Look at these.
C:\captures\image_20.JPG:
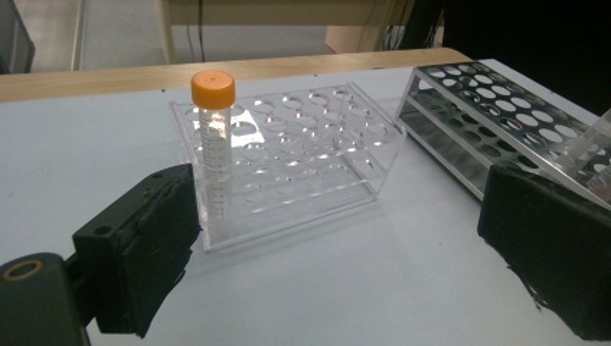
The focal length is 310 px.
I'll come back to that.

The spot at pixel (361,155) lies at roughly 22.7cm from the camera.
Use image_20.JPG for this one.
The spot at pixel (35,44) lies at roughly 176.5cm from the camera.
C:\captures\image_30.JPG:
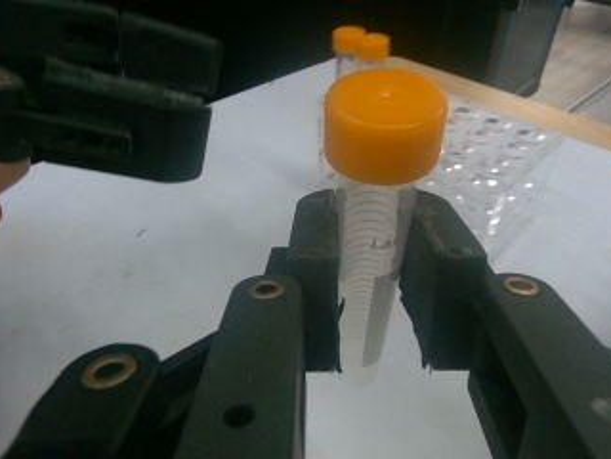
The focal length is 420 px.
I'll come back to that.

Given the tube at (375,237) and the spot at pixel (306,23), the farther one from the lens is the spot at pixel (306,23).
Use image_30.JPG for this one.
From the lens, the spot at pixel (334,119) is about 6.0cm away.
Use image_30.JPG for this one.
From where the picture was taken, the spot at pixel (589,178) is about 33.7cm away.
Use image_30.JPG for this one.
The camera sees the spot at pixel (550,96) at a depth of 202.4cm.
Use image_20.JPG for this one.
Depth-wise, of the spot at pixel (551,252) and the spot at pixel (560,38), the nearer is the spot at pixel (551,252).
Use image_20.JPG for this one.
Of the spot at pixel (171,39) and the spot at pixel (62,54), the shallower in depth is the spot at pixel (171,39).
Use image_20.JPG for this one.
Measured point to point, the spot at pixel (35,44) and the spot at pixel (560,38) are 249.5cm apart.
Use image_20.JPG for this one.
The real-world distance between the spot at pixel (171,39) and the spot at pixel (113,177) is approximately 143.0cm.
